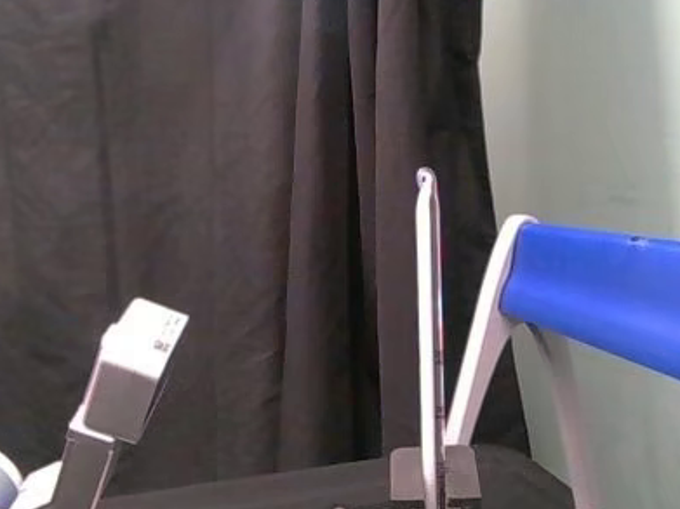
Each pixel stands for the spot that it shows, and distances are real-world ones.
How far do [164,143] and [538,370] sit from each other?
760 millimetres

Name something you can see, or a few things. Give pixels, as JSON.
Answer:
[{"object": "rod", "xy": [428, 317]}]

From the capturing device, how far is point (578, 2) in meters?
1.038

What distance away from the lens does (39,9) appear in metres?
1.204

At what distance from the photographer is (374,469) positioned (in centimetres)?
70.8

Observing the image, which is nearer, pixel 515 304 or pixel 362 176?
pixel 515 304

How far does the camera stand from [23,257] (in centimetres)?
124.9

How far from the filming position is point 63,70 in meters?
1.209

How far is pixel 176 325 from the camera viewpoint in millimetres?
280

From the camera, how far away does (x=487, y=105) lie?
1369mm

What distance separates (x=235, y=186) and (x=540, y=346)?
756 millimetres

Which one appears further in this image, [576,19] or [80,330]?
[80,330]

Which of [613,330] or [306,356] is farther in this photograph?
[306,356]

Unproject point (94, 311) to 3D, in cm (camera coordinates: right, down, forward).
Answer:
(-42.8, 9.9, 124.2)

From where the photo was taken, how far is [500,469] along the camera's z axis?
2.327 feet

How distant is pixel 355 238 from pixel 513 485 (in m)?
0.485

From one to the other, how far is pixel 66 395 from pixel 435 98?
83.2 centimetres

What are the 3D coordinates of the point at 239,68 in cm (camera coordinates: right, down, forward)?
(-17.0, -31.8, 116.7)
